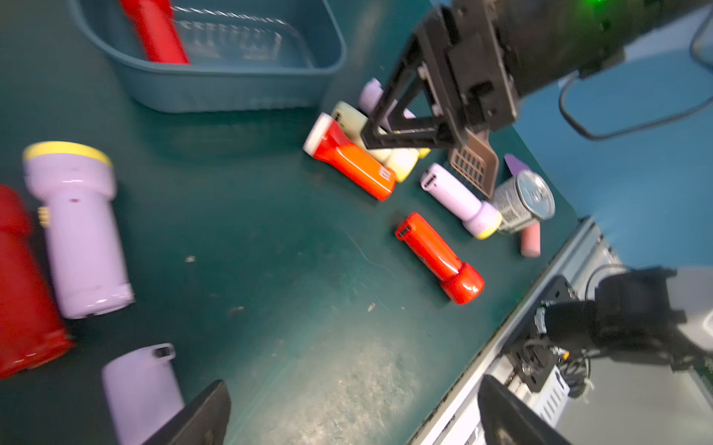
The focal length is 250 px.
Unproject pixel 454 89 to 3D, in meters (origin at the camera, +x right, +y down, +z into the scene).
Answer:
(0.055, -0.073, 0.136)

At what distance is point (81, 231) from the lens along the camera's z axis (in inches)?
6.77

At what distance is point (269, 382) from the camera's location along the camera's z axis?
0.222 metres

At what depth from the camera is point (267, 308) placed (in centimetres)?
23.8

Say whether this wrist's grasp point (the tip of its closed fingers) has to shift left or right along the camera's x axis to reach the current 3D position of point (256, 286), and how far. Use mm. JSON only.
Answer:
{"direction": "left", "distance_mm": 93}

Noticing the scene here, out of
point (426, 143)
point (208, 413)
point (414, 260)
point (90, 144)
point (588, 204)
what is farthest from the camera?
point (588, 204)

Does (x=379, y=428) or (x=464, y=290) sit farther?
(x=464, y=290)

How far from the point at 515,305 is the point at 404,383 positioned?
215mm

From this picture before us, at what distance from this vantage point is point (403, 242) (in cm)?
32.1

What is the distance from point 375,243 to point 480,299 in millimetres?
170

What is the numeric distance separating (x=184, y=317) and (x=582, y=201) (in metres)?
0.667

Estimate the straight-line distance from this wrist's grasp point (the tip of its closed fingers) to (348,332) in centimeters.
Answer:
17.2

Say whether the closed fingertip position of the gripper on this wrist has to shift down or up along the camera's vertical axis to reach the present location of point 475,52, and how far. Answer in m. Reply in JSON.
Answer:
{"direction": "up", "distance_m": 0.133}

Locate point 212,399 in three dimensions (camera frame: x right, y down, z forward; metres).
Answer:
(-0.045, 0.051, 0.080)

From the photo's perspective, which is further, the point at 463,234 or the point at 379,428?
the point at 463,234

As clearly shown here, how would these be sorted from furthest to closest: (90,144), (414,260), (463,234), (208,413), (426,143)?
(463,234) → (414,260) → (90,144) → (426,143) → (208,413)

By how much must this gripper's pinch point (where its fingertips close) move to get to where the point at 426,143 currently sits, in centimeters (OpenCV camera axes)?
(4.9, -10.6, 7.1)

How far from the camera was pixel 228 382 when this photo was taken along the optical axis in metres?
0.210

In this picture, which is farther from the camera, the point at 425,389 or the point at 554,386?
the point at 554,386

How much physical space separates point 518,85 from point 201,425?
19.2 cm

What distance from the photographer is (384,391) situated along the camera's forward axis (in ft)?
0.844

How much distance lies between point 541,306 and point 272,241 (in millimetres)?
381

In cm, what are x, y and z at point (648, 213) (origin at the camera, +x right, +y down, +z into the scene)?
(51.7, -3.2, 43.4)

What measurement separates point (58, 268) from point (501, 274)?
1.538 ft

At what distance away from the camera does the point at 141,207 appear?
222 mm

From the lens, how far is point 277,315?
23.9cm

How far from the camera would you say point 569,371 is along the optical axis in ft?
1.170
